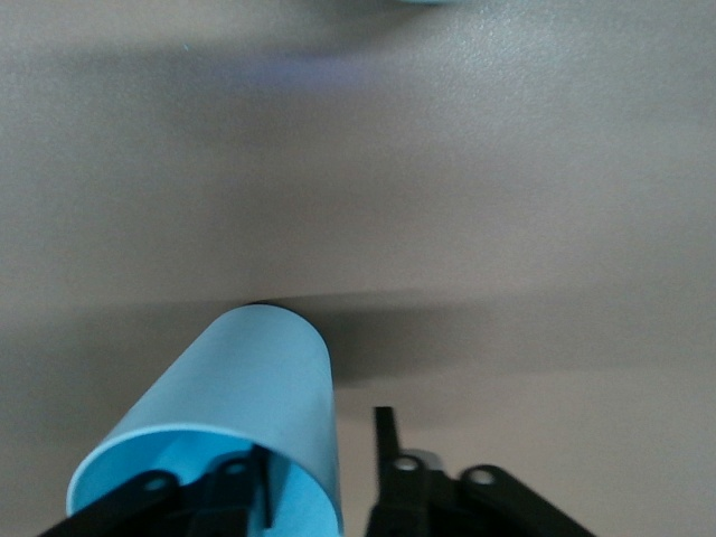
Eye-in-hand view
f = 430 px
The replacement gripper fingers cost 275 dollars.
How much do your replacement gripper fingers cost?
275 dollars
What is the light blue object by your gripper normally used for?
It is normally used for holding drinks.
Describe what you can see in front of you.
A light blue cup lies on a plain greyish-beige surface, with its open end towards me. My black gripper fingers are at the bottom of the view, one reaching into the cup and the other outside it. Soft shadows fall across the surface, and a sliver of something pale blue shows at the top edge.
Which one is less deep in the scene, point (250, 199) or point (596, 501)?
point (250, 199)
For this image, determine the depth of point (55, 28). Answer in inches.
6 in
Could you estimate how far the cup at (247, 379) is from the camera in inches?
5 in
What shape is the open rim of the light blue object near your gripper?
Round
